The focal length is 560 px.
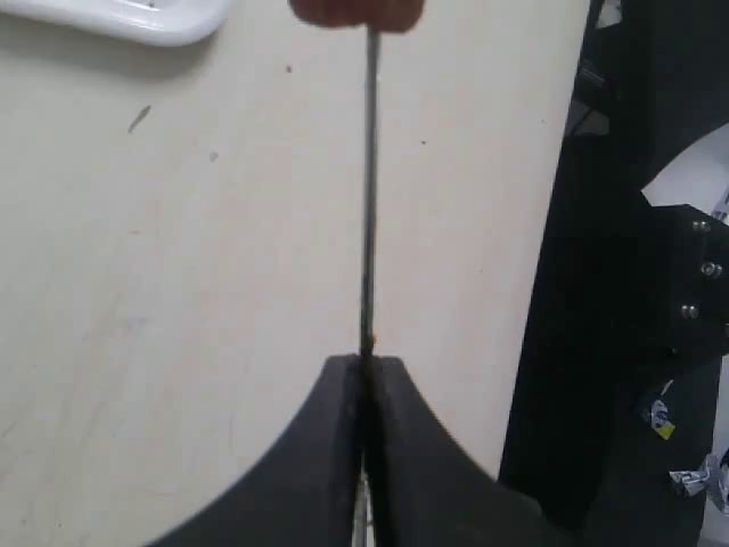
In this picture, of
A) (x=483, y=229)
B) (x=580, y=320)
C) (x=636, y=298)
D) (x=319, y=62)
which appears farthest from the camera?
(x=580, y=320)

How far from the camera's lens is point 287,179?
0.251m

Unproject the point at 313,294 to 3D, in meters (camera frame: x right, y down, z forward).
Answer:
(-0.021, 0.021, 0.253)

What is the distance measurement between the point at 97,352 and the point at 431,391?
0.495 ft

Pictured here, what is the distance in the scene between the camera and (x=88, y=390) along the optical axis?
0.211 m

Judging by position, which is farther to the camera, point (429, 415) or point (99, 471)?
point (99, 471)

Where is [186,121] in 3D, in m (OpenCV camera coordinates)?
(-0.072, -0.052, 0.233)

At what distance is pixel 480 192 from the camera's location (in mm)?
299

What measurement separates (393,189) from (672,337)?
0.647 ft

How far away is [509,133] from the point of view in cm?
31.1

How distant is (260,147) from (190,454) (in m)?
0.130

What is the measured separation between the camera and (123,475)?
214 mm

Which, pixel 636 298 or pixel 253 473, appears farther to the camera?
pixel 636 298

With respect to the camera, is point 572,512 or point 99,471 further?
point 572,512

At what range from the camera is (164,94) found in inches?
9.08

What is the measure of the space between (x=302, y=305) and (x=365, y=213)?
0.174 feet

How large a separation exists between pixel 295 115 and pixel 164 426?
0.142 metres

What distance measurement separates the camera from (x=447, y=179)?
0.290 metres

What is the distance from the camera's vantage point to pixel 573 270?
0.381 metres

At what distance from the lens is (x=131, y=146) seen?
223 mm

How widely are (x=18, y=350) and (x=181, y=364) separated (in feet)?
0.185

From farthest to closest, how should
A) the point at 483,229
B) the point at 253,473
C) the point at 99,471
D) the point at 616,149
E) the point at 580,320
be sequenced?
1. the point at 616,149
2. the point at 580,320
3. the point at 483,229
4. the point at 99,471
5. the point at 253,473

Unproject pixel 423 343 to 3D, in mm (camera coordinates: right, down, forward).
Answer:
(30, 47, 276)
